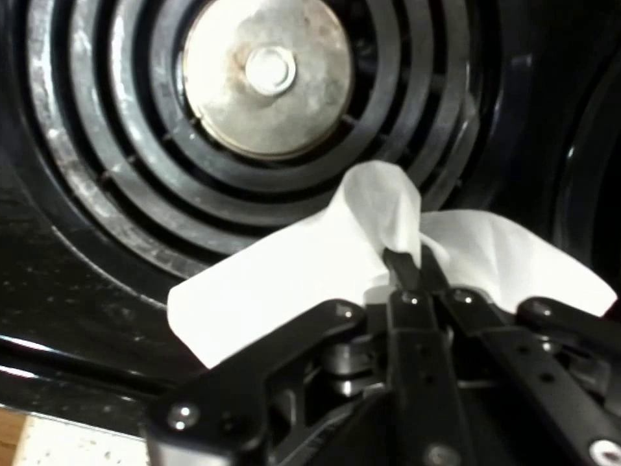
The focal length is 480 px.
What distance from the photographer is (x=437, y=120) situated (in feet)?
0.537

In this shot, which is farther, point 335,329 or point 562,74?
point 562,74

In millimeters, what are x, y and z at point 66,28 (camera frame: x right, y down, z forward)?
(-75, -63, 149)

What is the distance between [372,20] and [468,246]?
0.274 feet

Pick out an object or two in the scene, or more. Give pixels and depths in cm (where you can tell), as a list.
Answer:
- coil burner (259, 142): 16.0 cm
- white cloth (272, 292): 17.0 cm
- speckled counter (78, 450)

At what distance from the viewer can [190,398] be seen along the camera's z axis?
0.090 meters

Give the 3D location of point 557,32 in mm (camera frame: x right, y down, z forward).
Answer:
(90, -73, 171)

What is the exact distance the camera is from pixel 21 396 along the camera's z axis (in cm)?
17.3

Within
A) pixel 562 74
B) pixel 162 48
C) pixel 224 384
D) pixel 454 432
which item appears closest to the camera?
pixel 454 432

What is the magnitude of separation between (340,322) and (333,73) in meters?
0.086

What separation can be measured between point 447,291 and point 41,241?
13.8 cm

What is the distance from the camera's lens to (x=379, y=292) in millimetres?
154

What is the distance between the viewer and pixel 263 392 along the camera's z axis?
0.093m

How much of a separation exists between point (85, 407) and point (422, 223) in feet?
0.456

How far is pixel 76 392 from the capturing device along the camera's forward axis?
17.5 centimetres

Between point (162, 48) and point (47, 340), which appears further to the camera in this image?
point (47, 340)

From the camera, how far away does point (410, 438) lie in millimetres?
70

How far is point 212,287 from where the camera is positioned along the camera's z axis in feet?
0.564
